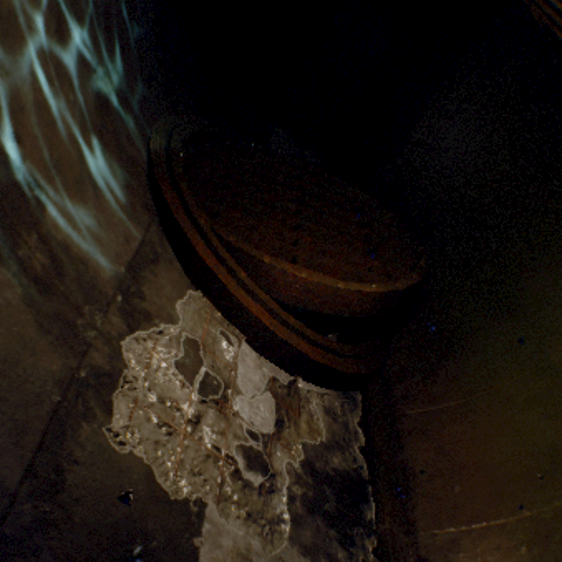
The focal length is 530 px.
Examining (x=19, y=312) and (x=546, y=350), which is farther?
(x=546, y=350)

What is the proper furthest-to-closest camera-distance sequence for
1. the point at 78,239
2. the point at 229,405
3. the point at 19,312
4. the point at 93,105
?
the point at 93,105
the point at 229,405
the point at 78,239
the point at 19,312

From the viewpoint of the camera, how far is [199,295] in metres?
4.01

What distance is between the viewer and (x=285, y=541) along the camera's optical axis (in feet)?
9.82

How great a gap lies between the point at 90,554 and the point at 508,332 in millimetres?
4199

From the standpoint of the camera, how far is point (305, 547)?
3080 millimetres

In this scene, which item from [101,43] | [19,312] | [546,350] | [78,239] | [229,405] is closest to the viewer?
[19,312]

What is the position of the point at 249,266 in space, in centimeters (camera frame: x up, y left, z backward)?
(8, 25, -415)

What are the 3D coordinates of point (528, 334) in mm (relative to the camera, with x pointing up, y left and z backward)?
(-519, -2184, -4827)

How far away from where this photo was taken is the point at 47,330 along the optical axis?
8.26ft

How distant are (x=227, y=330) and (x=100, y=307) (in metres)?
1.22

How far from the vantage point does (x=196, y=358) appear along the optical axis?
349 cm

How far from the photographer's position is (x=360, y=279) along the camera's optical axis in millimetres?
4658

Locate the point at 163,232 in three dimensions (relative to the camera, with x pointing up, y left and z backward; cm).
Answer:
(32, 90, -409)

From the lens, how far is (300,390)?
4268 millimetres

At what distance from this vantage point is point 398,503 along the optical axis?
13.2 ft

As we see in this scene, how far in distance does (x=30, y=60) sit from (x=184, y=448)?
7.28 feet

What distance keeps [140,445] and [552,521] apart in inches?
111

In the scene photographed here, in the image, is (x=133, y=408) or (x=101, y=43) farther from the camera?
(x=101, y=43)

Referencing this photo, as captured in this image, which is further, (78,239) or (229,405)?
(229,405)

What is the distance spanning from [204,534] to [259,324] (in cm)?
175

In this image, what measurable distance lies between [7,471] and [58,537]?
1.12 ft

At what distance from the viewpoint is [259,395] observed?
12.4 ft
